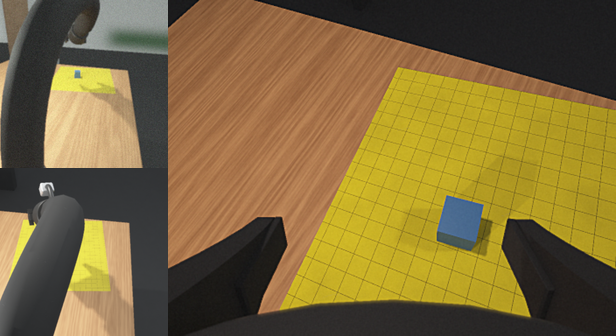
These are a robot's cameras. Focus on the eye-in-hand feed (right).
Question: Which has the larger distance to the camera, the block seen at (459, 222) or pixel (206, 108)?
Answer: It would be pixel (206, 108).

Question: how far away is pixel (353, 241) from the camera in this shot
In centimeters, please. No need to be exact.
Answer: That's 29 centimeters.

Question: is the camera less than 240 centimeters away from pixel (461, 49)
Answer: Yes

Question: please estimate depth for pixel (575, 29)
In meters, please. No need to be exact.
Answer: Approximately 1.34 meters.

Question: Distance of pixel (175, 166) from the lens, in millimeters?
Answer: Around 358 millimeters.

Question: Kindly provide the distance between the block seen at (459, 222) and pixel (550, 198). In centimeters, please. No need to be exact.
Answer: It comes to 10 centimeters.

